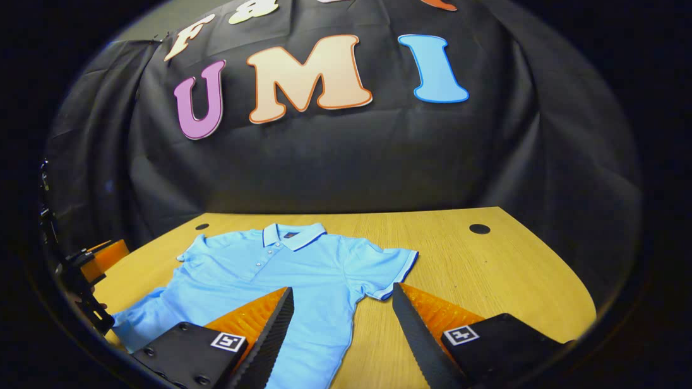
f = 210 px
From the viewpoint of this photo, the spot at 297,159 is 56.2 centimeters away.
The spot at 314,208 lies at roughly 61.7 centimeters from the camera.
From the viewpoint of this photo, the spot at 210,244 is 43.8 centimeters away.
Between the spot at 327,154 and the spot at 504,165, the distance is 56.1 centimeters.
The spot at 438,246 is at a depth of 36.1 centimeters.
